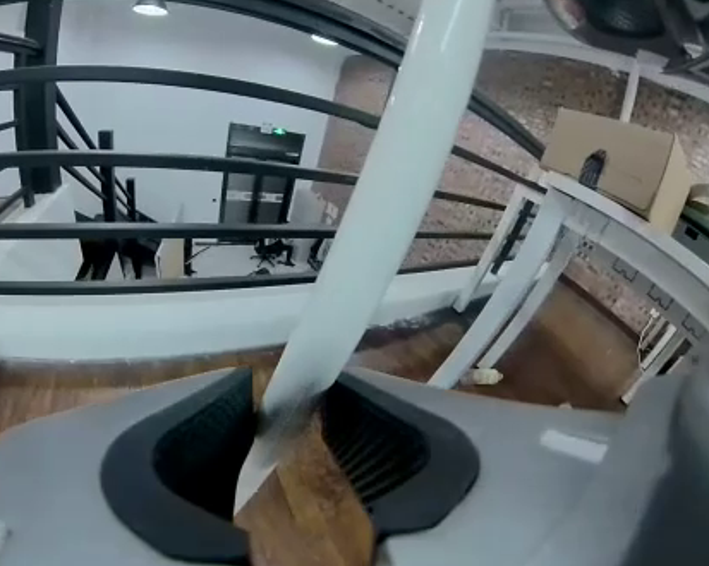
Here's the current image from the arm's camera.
If you measured straight from point <241, 144> to point <399, 283> with a ruler, what would you get, in centimeters? Format: JSON

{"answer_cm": 524}

in the picture how much farther away point <440, 222> is than point <256, 362>
Use centimeters. Format: JSON

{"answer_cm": 316}

What depth would a depth sensor at the camera report for point <399, 283>, in centimeters? Format: JSON

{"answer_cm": 127}

